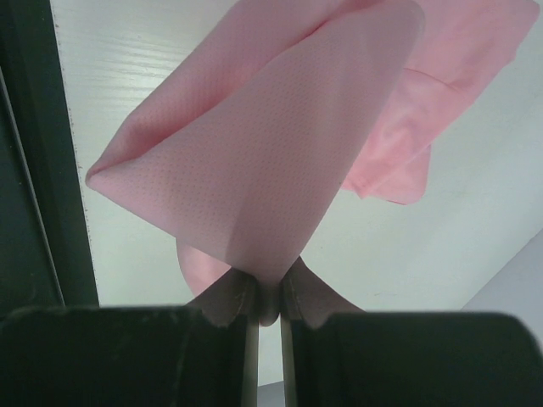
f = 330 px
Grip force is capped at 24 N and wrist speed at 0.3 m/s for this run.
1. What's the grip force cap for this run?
The grip force cap is 24 N.
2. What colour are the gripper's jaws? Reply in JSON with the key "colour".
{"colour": "black"}
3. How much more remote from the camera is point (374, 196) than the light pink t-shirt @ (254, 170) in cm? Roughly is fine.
About 26 cm
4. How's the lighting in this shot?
It's rather dim, with the gripper at the bottom mostly in shadow.
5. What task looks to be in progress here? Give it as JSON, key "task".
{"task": "picking up or handling a piece of fabric with the gripper"}
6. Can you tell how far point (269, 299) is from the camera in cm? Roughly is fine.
About 12 cm
